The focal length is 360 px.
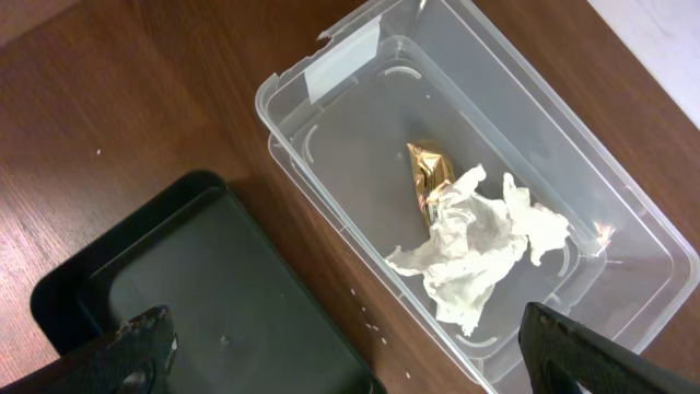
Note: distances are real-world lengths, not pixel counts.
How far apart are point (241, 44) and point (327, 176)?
168 millimetres

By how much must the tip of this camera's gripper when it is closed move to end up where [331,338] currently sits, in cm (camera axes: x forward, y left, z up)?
(23.9, 1.7, -9.9)

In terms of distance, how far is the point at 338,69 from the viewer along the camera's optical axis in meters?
0.317

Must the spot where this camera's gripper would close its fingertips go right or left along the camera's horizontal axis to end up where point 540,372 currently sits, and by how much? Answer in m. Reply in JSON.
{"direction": "right", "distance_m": 0.047}

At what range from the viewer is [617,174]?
0.900ft

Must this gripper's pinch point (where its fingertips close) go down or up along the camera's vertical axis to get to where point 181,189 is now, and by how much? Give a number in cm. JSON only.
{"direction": "up", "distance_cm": 4.1}

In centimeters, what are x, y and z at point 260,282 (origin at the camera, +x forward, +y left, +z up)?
(33.7, 8.6, -8.0)

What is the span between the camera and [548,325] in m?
0.083

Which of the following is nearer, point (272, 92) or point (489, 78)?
point (272, 92)

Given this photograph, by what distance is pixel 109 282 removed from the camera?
329 millimetres

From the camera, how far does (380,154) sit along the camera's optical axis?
1.191ft

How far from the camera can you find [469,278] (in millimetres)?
304

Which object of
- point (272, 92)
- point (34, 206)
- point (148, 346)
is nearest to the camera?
point (148, 346)

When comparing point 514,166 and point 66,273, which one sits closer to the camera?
point 66,273

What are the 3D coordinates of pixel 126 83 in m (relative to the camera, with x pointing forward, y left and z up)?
(0.357, 0.229, 0.116)

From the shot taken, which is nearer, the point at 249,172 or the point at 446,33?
the point at 446,33

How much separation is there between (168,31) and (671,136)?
556 millimetres

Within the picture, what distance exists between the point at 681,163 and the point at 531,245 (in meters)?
0.216

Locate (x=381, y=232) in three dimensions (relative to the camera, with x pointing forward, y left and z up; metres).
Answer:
(0.352, -0.029, -0.034)

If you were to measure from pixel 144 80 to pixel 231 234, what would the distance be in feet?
0.600

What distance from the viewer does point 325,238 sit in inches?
13.74

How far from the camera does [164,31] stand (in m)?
0.368

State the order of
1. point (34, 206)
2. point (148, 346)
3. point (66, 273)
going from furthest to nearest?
point (34, 206)
point (66, 273)
point (148, 346)

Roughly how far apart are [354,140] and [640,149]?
315 millimetres

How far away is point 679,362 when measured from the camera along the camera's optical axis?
0.357 m

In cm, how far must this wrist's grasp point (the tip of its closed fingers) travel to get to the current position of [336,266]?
25.4

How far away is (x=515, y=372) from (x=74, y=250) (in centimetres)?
43.8
